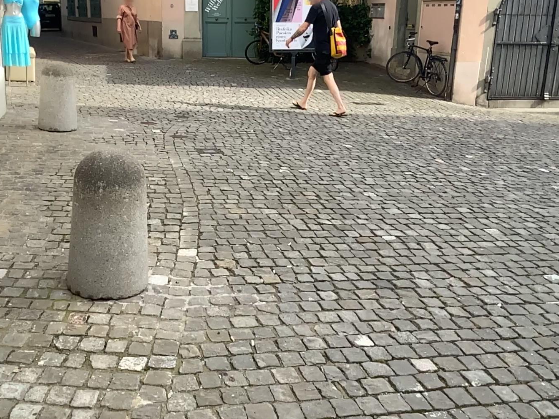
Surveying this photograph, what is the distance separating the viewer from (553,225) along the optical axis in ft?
16.4

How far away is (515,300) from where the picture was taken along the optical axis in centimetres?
356

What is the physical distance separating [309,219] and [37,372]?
243 centimetres

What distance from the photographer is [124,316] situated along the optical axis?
294cm

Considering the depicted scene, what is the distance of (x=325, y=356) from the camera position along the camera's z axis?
2780mm

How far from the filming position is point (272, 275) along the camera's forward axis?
355 cm

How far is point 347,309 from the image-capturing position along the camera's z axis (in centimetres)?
323

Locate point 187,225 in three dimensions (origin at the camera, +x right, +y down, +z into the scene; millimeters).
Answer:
(-586, 103, 4210)

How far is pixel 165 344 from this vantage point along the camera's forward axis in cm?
274

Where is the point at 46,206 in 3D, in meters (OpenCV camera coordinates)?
(-1.55, -0.02, 4.32)

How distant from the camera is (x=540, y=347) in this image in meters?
3.07

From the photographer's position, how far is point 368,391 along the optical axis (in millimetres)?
2578

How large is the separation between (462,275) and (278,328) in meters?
1.35

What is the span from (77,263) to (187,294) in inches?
21.5

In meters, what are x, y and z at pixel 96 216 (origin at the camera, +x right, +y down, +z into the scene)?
(-0.83, 0.03, 2.98)
